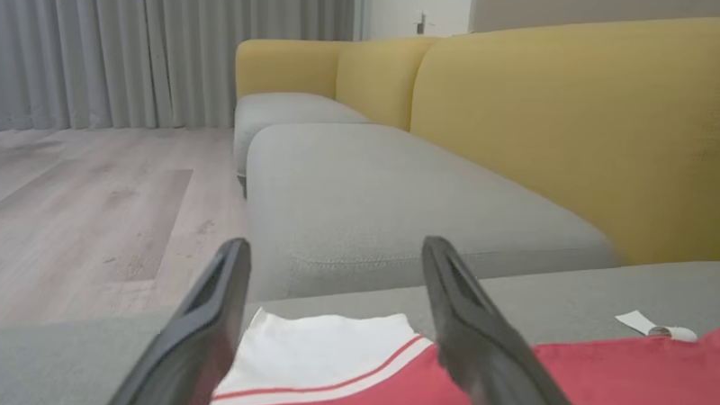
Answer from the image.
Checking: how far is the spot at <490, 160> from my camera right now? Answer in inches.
44.6 inches
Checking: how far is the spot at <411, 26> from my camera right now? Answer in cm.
239.2 centimetres
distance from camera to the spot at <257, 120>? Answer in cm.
174.6 centimetres
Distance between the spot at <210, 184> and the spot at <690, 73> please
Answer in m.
1.765 metres
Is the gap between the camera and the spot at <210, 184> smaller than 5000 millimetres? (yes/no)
Yes
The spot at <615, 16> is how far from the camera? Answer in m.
1.141 metres
